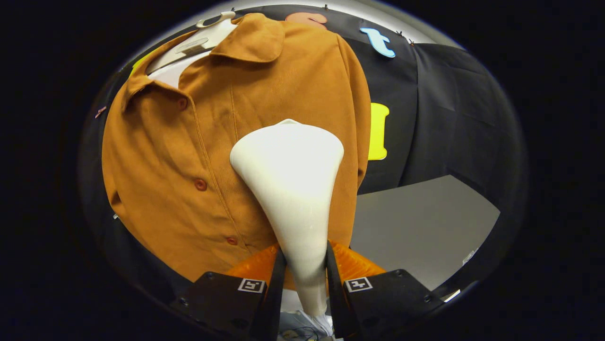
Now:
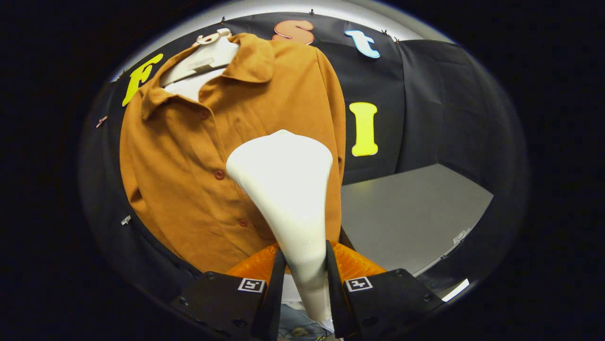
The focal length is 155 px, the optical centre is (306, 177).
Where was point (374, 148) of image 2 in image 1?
[383, 153]
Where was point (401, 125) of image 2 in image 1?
[412, 130]
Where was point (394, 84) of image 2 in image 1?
[408, 86]
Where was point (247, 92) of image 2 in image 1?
[242, 75]
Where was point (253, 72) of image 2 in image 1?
[253, 50]
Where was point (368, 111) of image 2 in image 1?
[380, 113]
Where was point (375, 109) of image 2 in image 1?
[387, 111]
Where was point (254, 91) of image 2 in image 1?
[252, 74]
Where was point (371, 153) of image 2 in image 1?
[379, 158]
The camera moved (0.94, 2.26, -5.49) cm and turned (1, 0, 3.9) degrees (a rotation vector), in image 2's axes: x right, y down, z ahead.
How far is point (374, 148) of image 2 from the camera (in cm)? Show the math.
In image 1: (383, 153)
Lens distortion: too large to triangulate
Depth ~ 79.4 cm
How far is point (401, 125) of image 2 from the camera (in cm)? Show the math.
In image 1: (412, 130)
Lens distortion: too large to triangulate
Depth ~ 77.5 cm
